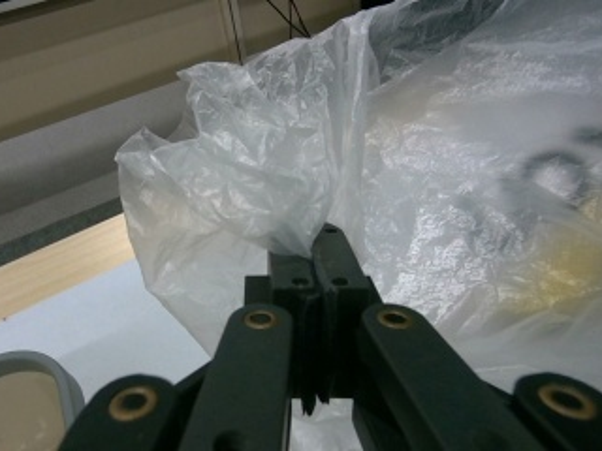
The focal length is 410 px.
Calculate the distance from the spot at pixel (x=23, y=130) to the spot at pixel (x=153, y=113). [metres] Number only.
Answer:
0.821
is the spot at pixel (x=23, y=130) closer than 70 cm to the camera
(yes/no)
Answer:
No
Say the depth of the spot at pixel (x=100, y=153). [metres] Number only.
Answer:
1.828
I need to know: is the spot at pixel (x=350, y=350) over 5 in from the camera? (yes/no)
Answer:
No
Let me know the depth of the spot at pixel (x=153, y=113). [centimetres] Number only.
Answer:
206.4
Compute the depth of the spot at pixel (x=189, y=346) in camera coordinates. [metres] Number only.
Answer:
0.271
